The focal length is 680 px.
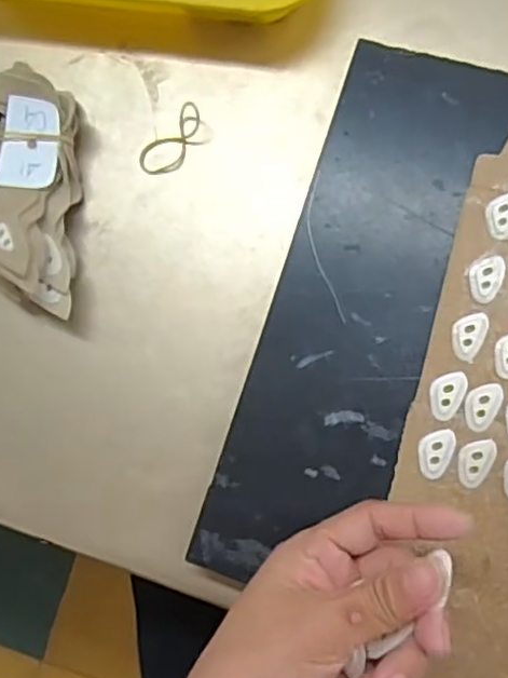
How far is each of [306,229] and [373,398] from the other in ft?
0.324

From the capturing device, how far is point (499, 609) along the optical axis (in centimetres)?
33.0

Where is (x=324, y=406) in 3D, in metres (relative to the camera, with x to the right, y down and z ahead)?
(0.037, 0.036, 0.359)

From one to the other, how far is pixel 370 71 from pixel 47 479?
11.70 inches

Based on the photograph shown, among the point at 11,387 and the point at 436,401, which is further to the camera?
the point at 11,387

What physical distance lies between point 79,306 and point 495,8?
0.980 feet

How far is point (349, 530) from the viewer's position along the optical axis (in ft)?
0.961

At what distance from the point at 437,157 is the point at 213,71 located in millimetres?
149

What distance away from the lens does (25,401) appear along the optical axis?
0.411 metres

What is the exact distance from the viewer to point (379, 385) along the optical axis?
0.355m

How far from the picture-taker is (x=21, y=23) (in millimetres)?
445

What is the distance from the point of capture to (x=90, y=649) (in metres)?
1.117

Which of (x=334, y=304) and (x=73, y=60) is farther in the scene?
(x=73, y=60)

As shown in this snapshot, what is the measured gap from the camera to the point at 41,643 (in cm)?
111.6

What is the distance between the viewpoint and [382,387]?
355mm

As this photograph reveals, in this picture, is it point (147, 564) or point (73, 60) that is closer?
point (147, 564)

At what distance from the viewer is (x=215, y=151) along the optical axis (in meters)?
0.411

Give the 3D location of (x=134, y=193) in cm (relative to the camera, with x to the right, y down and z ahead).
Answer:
(-7.2, -8.8, 41.6)

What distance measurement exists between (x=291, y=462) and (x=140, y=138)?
21.6 centimetres

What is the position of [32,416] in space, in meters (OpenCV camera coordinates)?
(-0.131, 0.046, 0.408)

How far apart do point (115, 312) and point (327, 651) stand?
0.747 ft
